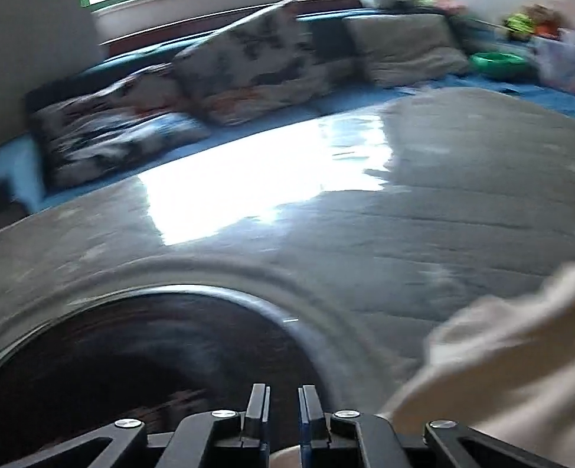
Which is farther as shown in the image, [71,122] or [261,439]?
[71,122]

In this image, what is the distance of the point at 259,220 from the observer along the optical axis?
1.090 feet

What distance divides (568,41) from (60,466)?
2.177 metres

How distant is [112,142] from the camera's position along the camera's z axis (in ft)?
4.850

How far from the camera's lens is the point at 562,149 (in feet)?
1.300

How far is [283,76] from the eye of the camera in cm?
183.7

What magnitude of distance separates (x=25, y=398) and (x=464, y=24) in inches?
103.75

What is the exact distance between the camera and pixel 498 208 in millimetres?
304

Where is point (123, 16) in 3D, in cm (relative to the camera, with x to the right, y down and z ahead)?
(-91.7, -127.1, 217.1)

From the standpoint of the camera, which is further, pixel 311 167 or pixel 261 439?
pixel 311 167

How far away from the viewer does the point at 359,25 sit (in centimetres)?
199.6

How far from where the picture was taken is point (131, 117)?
63.26 inches

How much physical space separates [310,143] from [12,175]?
3.445 feet

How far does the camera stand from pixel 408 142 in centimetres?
43.5

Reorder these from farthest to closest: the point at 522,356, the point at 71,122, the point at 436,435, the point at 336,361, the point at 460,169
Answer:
the point at 71,122 > the point at 460,169 > the point at 336,361 > the point at 522,356 > the point at 436,435

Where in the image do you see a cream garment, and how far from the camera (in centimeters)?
[574,380], 13.4 centimeters

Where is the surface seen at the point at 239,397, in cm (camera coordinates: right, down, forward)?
(-2.2, 7.6, 19.3)

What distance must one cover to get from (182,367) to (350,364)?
85 millimetres

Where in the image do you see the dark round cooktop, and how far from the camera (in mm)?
(138, 345), 231 mm
